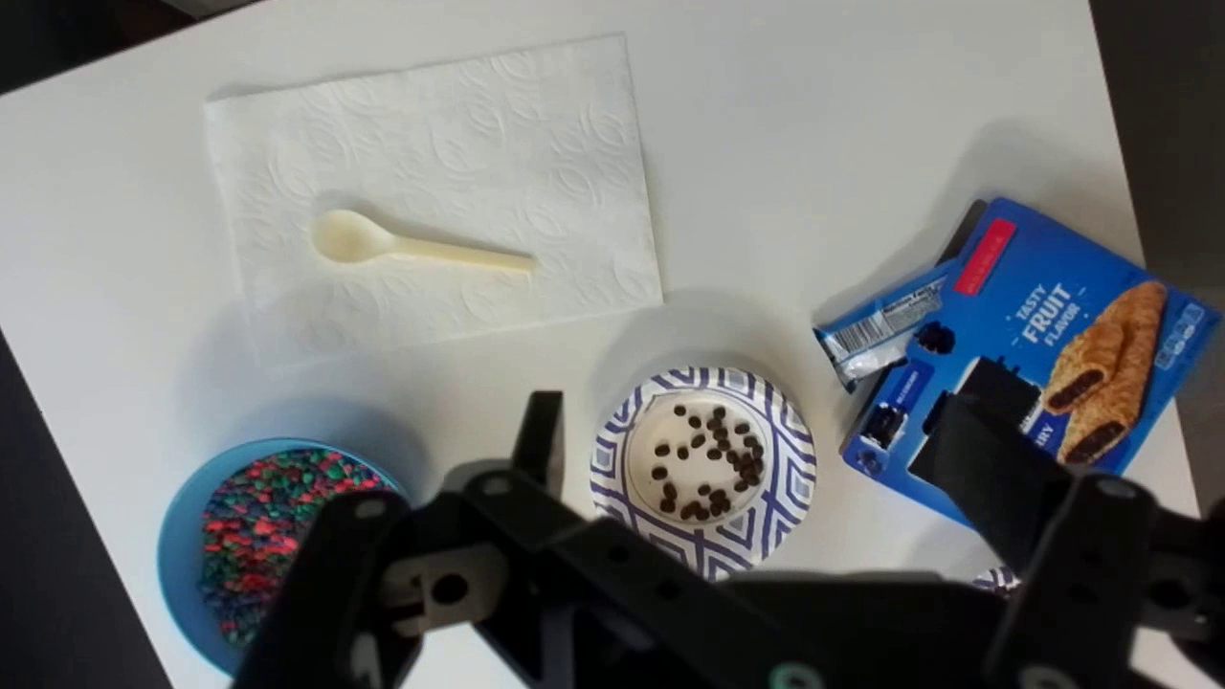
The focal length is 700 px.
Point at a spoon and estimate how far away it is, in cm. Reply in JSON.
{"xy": [432, 252], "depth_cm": 47.6}
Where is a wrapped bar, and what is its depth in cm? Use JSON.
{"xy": [886, 326], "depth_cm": 46.1}
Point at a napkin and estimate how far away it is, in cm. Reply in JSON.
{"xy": [420, 144], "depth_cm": 47.1}
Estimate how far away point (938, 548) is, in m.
0.504
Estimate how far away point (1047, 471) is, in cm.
12.5
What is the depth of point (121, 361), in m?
0.497
